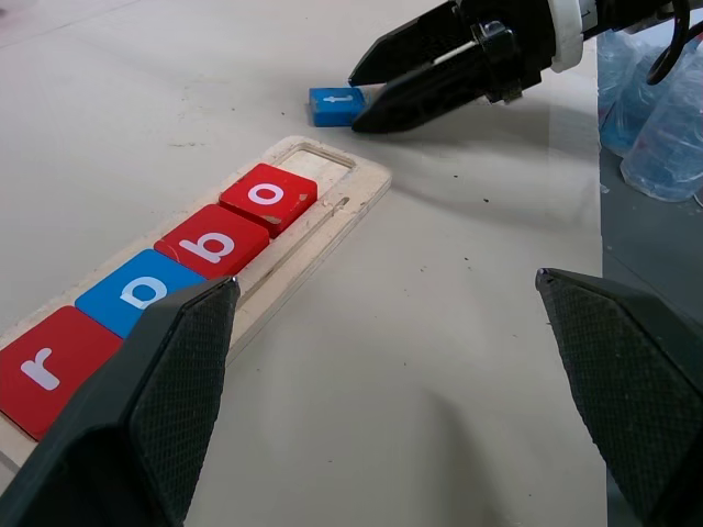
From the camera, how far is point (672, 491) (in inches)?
2.43

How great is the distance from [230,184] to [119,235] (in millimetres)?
50

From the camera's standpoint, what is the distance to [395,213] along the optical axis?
195mm

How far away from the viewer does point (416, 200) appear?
7.98 inches

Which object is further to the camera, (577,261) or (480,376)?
(577,261)

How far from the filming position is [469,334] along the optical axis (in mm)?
151

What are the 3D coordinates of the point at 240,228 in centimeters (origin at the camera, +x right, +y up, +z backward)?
(-4.3, 1.4, -16.5)

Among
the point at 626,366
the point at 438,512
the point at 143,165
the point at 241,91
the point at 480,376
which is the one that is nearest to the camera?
the point at 626,366

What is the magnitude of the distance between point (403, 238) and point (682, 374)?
128 mm

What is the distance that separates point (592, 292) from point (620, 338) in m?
0.012

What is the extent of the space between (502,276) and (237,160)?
135 millimetres

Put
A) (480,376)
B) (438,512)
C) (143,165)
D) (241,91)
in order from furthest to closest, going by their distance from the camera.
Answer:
(241,91)
(143,165)
(480,376)
(438,512)

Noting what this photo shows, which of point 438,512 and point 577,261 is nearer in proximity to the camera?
point 438,512

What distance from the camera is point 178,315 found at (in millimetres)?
76

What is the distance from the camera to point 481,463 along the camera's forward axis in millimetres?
120

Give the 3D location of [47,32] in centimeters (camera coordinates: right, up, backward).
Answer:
(-21.8, 16.6, -30.4)

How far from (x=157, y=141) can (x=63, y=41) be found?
156 mm

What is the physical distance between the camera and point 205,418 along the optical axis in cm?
8.1

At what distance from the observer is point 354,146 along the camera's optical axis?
0.753 ft

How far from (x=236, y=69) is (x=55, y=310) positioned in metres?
0.205

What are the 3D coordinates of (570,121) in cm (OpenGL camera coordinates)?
(13.9, 9.2, -27.5)

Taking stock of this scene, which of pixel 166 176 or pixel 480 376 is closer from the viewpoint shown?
pixel 480 376

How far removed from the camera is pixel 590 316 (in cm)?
8.3
